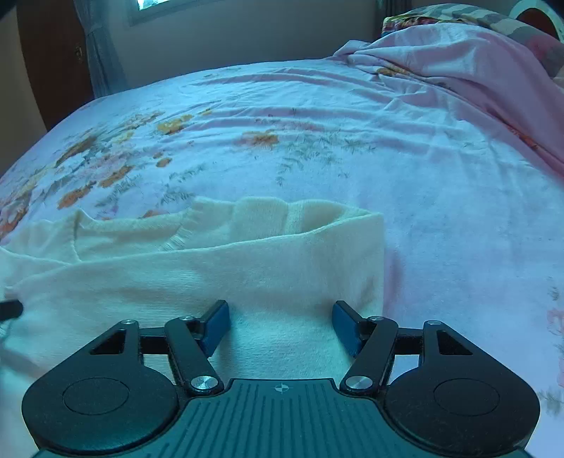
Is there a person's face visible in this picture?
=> No, none is visible.
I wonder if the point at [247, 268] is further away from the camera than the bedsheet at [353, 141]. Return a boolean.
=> false
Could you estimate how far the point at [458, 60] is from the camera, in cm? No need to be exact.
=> 33 centimeters
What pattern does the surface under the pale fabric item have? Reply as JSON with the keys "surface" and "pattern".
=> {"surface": "bed sheet", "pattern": "floral"}
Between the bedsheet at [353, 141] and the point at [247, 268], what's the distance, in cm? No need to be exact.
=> 21 centimeters
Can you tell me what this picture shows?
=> A black two-fingered gripper is positioned at a pale, whitish-green fabric item lying on a bed with a light floral sheet.
